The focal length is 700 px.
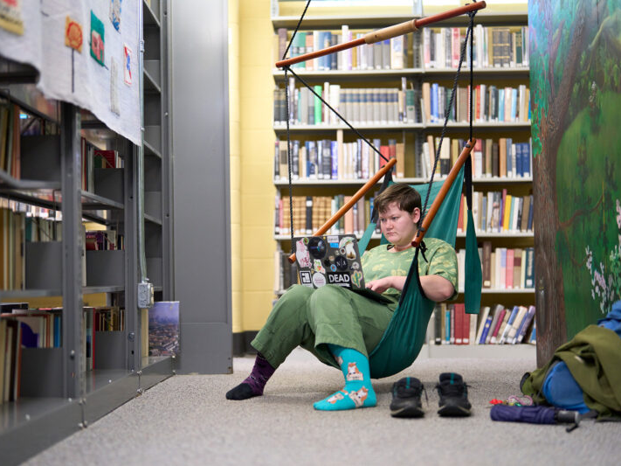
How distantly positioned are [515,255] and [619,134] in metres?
1.98

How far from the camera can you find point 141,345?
8.55ft

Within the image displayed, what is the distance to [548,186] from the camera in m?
2.87

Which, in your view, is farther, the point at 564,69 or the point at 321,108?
the point at 321,108

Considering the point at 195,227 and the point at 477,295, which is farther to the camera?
the point at 195,227

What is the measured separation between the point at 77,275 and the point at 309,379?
1.32m

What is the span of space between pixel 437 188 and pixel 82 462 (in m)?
2.01

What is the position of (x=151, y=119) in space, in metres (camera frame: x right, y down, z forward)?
(-0.75, -0.54, 3.30)

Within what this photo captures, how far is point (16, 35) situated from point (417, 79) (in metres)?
3.16

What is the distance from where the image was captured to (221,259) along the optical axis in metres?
3.29

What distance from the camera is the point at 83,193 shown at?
209cm

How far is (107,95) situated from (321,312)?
94 centimetres

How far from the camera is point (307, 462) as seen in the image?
1.47 metres

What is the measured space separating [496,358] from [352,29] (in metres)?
2.16

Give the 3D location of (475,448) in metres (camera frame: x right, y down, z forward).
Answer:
(0.37, 0.49, 1.60)

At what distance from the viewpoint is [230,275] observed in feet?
10.8

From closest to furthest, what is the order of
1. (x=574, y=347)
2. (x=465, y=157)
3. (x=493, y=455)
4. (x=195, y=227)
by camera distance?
(x=493, y=455) → (x=574, y=347) → (x=465, y=157) → (x=195, y=227)

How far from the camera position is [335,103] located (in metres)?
4.14

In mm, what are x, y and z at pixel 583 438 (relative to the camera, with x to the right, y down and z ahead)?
(654, 493, 1702)

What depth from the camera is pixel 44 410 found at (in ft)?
5.47

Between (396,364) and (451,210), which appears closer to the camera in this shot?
(396,364)

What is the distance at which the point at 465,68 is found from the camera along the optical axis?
13.9ft

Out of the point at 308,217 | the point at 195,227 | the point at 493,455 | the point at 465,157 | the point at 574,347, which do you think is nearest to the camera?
the point at 493,455
